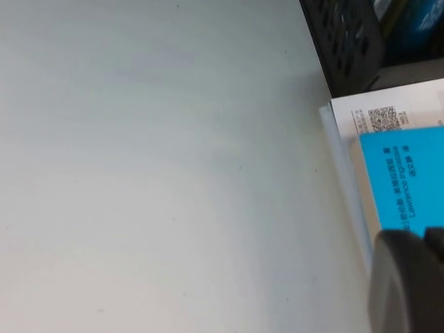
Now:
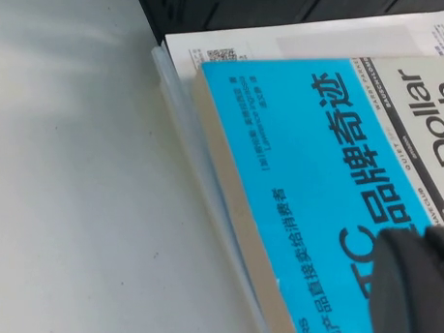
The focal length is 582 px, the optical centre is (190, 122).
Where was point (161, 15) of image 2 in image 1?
[331, 60]
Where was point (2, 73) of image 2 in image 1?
[200, 120]
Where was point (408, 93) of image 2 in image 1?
out of view
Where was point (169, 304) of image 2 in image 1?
[324, 320]
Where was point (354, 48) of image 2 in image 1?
out of view
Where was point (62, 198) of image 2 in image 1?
[244, 228]
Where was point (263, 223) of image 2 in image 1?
hidden
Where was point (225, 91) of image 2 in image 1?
[379, 161]
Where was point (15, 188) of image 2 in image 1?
[210, 218]
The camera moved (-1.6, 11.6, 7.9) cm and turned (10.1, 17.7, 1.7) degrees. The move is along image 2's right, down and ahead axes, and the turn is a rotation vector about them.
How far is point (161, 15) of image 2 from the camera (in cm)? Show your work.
Same point in image 1: (331, 60)
Lens distortion: small
With the camera's turn undone = (331, 60) rotated by (-10.1, -17.7, -1.7) degrees = (148, 163)
Disparity in y = 163 - 15 = 148 px
Pixels from centre = 163 - 122 = 41 px
Depth = (focal length * move down - pixels from centre * move ahead) / disparity = (582 * 11.6 - 41 * 7.9) / 148 = (6751.2 - 323.9) / 148 = 6427.3 / 148 = 43.4 cm
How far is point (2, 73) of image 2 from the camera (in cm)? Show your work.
Same point in image 1: (200, 120)
Lens distortion: small
With the camera's turn undone = (200, 120) rotated by (-10.1, -17.7, -1.7) degrees = (15, 229)
Disparity in y = 229 - 73 = 156 px
Pixels from centre = 229 - 122 = 107 px
Depth = (focal length * move down - pixels from centre * move ahead) / disparity = (582 * 11.6 - 107 * 7.9) / 156 = (6751.2 - 845.3) / 156 = 5905.9 / 156 = 37.9 cm
